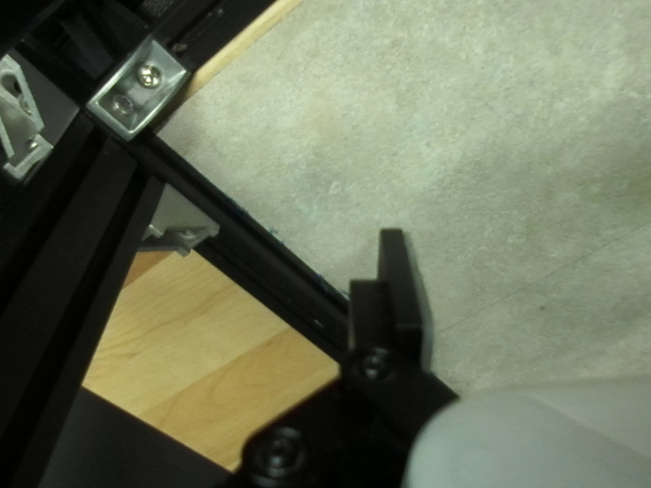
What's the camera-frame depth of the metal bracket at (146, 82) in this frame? approx. 9.0 inches
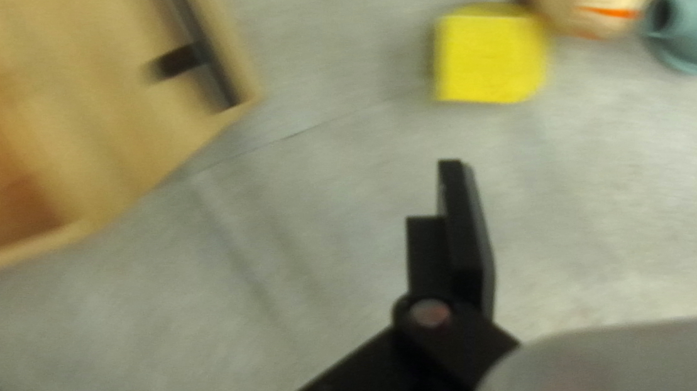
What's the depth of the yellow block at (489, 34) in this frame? approx. 12.0 inches
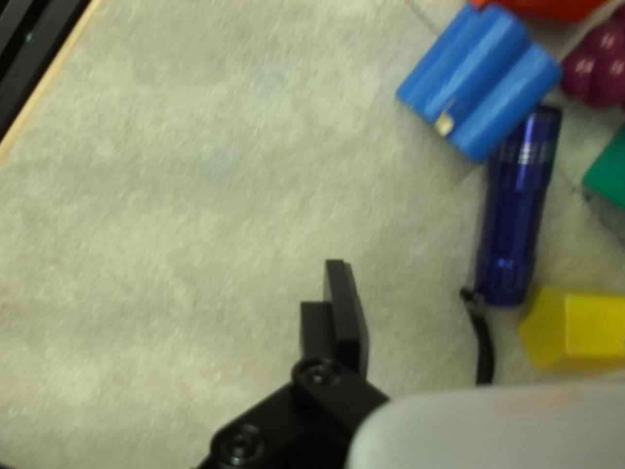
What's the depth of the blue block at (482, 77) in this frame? approx. 7.0 inches
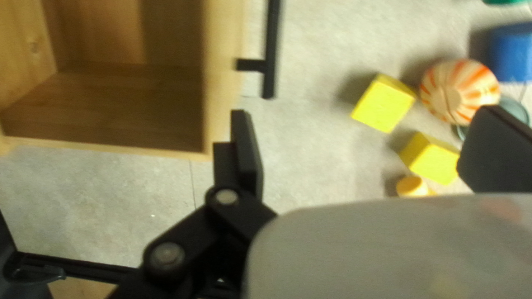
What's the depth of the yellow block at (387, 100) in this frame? approx. 13.1 inches
